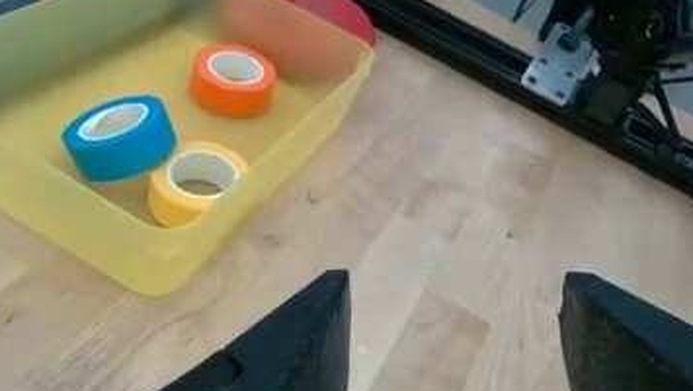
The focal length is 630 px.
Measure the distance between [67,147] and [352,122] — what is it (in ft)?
0.73

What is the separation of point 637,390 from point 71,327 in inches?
12.41

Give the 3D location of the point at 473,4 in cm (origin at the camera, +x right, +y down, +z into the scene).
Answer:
(15.4, -23.0, 75.0)

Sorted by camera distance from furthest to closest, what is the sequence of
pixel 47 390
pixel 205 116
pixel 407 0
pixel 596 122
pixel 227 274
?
pixel 407 0, pixel 596 122, pixel 205 116, pixel 227 274, pixel 47 390

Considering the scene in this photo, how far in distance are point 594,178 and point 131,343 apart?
417 mm

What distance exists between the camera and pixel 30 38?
0.42 meters

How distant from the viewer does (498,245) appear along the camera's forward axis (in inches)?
18.34

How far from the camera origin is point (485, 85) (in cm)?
62.9

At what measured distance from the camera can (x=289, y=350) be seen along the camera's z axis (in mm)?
76

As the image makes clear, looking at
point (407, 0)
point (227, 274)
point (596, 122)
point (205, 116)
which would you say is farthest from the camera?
point (407, 0)

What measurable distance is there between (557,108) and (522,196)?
0.457ft

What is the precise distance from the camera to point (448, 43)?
2.096 feet

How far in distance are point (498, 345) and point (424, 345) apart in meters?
0.05

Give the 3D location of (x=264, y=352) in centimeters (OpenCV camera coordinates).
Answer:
(-0.9, 1.8, 7.6)

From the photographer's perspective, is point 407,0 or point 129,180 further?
point 407,0

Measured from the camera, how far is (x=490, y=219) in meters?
0.48

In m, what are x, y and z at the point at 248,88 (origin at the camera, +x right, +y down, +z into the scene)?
(-0.072, -0.079, 0.477)

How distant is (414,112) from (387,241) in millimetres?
164

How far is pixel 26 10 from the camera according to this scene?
403 millimetres

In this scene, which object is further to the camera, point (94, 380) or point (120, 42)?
point (120, 42)

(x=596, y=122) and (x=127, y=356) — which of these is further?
(x=596, y=122)

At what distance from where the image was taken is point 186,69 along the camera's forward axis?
20.29 inches

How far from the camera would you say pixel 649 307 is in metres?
0.09
